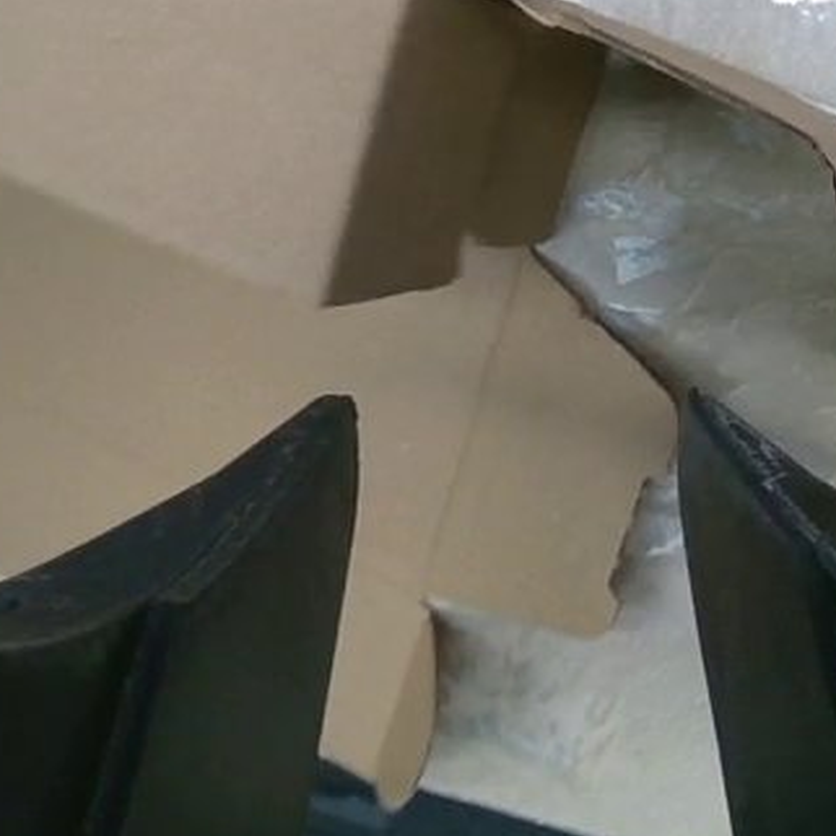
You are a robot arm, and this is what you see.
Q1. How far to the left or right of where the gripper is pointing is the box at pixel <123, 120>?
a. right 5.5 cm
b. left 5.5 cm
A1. b

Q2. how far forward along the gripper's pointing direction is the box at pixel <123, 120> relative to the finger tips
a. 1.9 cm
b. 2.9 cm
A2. b

